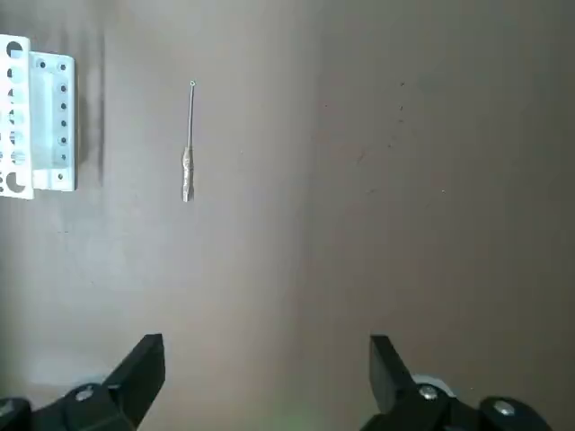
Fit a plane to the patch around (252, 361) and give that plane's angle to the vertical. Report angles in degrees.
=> 90
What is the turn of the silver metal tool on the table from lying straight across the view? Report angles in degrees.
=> 87
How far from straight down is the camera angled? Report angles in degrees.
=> 11
